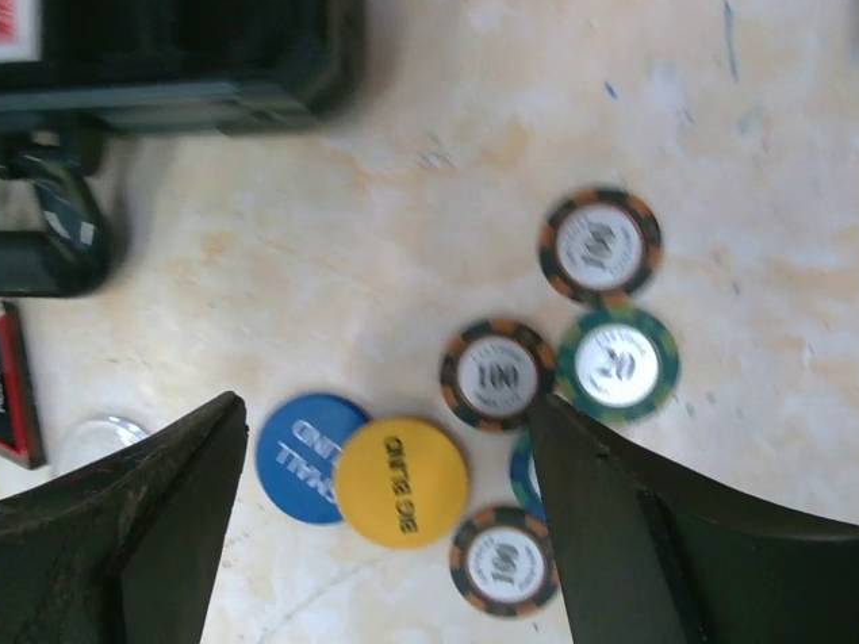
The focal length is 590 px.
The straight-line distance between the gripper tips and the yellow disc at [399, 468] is 0.06 m.
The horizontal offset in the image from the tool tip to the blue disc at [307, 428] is 0.03 m to the left.
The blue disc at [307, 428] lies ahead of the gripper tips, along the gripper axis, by 0.03 m.
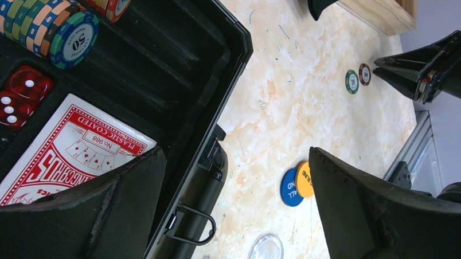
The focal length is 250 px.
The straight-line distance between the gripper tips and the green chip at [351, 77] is 0.34 m.
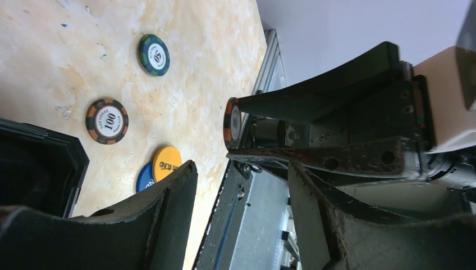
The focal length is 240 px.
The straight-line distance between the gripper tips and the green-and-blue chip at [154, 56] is 0.17 m.
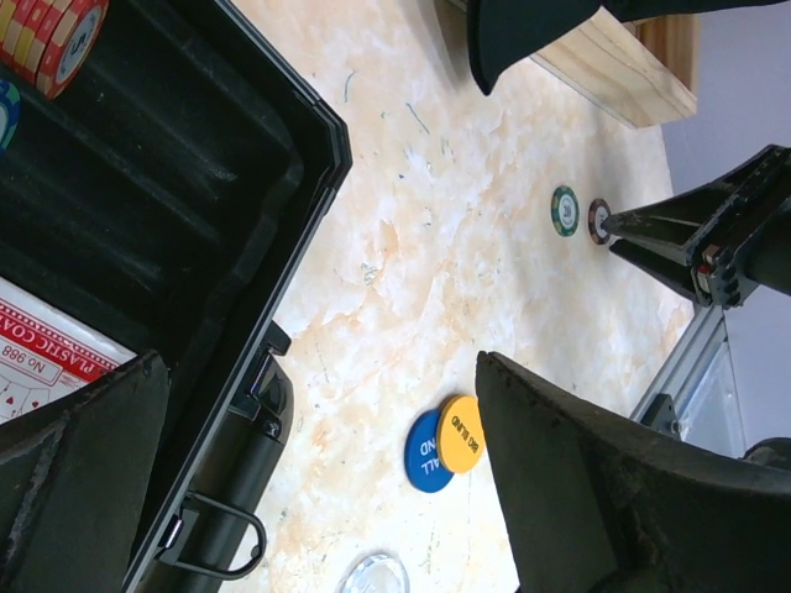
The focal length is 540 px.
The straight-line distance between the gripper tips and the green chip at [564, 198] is 0.35 m.
